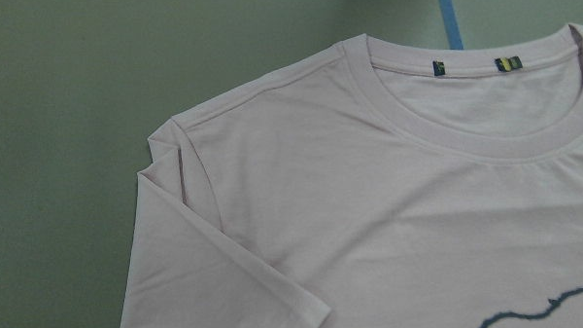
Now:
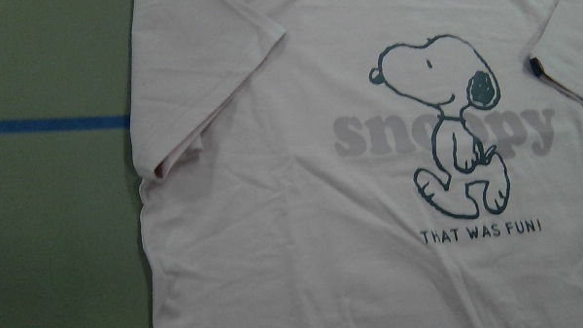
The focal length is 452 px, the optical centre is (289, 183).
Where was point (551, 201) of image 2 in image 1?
out of view
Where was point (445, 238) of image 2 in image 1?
out of view
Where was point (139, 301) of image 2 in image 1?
out of view
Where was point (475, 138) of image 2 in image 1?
out of view
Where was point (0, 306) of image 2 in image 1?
out of view
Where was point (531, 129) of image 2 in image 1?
out of view
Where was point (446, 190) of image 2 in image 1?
out of view
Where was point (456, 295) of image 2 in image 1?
out of view
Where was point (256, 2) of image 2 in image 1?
[291, 264]
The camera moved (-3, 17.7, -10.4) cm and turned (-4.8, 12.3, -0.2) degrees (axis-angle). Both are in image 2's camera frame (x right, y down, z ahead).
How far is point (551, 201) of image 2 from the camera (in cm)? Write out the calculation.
In image 1: out of view, so can't triangulate
Depth ≈ 37.6 cm
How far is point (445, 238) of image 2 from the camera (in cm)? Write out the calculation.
In image 1: out of view, so can't triangulate
Depth ≈ 34.7 cm
